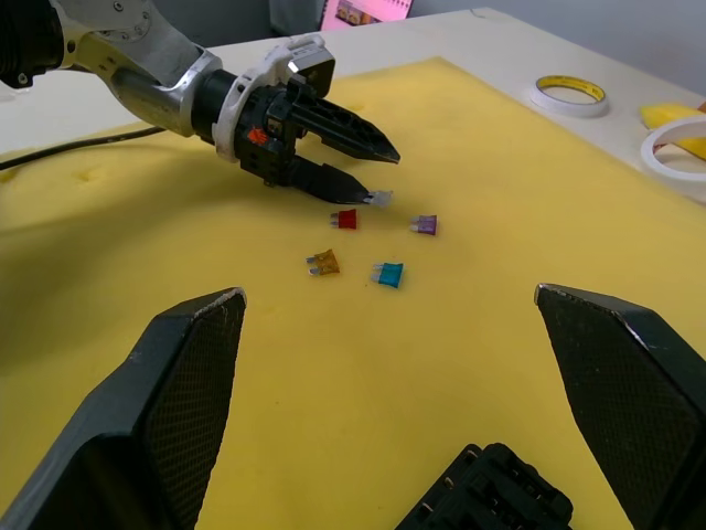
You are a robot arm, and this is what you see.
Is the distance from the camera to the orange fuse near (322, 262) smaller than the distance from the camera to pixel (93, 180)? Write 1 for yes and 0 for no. 1
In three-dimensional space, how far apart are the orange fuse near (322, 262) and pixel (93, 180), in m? I'd say 0.201 meters.
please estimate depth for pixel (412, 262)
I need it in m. Looks like 0.284 meters.
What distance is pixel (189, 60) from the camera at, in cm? It's 29.7 centimeters away.
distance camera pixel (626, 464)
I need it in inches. Estimated at 2.8 inches.
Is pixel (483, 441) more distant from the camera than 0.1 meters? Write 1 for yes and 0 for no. 1
